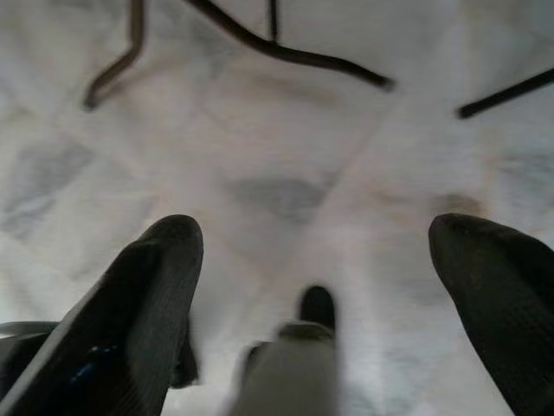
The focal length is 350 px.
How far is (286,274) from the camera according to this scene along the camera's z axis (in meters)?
0.634

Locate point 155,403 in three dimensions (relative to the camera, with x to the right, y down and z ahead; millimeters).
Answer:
(-24, 39, 67)

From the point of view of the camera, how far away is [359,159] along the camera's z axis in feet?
2.132

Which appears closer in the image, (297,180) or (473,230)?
(473,230)

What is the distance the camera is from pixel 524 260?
0.219 feet

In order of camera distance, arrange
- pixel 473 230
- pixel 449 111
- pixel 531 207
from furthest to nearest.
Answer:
pixel 449 111 → pixel 531 207 → pixel 473 230

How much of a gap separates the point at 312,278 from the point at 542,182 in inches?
16.95

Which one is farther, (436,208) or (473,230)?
(436,208)

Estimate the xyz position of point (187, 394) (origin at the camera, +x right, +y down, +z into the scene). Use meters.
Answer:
(-0.167, 0.351, 0.628)

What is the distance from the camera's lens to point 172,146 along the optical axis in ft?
2.474

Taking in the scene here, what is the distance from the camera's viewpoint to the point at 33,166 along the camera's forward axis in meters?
0.798

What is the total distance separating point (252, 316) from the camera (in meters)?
0.632

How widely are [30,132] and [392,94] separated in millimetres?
824

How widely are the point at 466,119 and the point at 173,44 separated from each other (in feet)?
2.123

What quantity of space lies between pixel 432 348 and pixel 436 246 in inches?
22.83

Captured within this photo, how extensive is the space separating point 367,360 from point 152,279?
2.019ft

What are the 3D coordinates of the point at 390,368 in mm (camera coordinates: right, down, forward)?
(191, 284, 589)

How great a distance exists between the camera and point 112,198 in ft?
2.437

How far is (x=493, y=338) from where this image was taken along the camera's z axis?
0.242 ft

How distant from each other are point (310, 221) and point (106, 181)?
459mm

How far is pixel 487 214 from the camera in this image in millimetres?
600

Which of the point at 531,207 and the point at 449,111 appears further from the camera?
the point at 449,111

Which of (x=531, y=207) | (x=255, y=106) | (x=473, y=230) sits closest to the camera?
(x=473, y=230)
